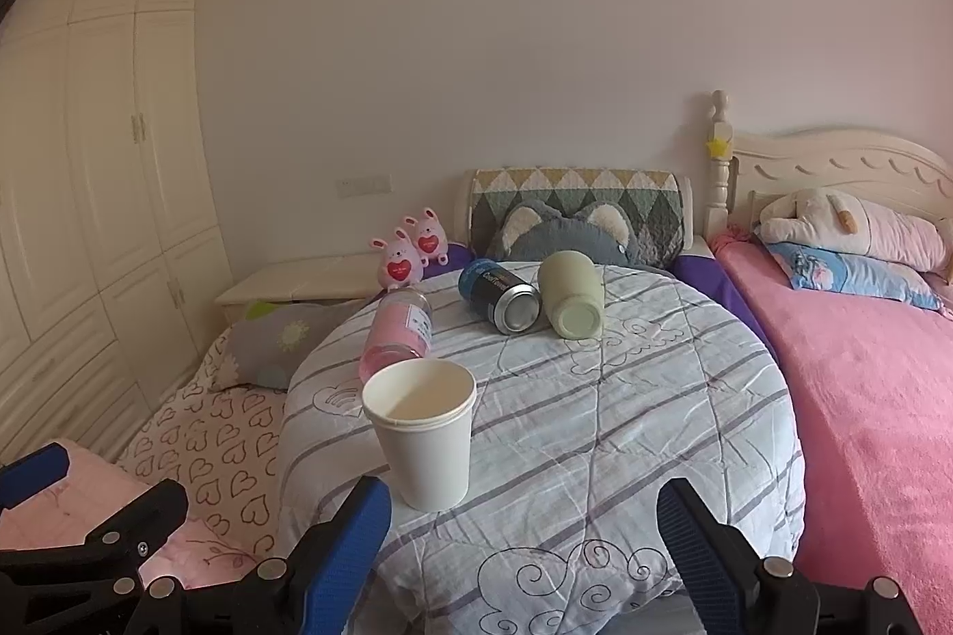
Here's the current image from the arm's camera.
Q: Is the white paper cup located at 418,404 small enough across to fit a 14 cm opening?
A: yes
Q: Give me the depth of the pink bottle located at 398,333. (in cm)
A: 38.5
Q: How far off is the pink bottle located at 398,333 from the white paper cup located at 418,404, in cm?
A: 14.4
